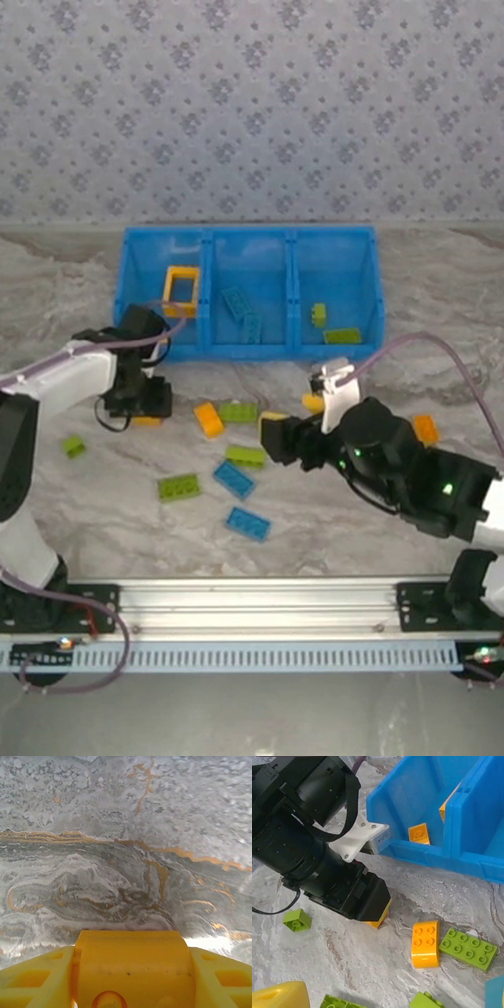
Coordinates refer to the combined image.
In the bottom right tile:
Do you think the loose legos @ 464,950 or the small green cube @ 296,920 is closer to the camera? loose legos
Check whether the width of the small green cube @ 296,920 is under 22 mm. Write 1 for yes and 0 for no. 0
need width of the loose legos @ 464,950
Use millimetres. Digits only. 33
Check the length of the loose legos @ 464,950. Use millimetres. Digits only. 65
